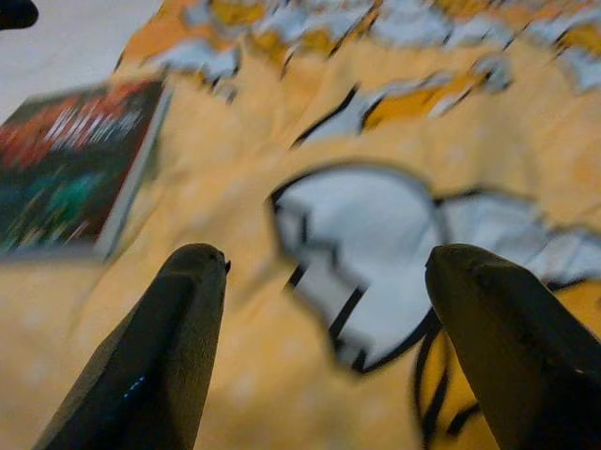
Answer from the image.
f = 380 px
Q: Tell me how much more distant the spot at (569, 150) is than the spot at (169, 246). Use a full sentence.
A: The range offset of the spot at (569, 150) beyond the spot at (169, 246) is 61 millimetres.
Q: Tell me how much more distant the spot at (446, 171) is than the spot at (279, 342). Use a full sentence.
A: The range offset of the spot at (446, 171) beyond the spot at (279, 342) is 40 millimetres.
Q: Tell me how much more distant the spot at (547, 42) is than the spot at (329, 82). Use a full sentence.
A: The range offset of the spot at (547, 42) beyond the spot at (329, 82) is 77 millimetres.
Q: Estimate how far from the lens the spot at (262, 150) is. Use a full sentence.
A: The distance from the camera to the spot at (262, 150) is 284 millimetres.
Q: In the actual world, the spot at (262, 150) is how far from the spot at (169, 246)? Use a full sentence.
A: Between the spot at (262, 150) and the spot at (169, 246), the distance is 101 millimetres.
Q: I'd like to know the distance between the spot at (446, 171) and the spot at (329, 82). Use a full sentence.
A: The direct distance between the spot at (446, 171) and the spot at (329, 82) works out to 172 millimetres.
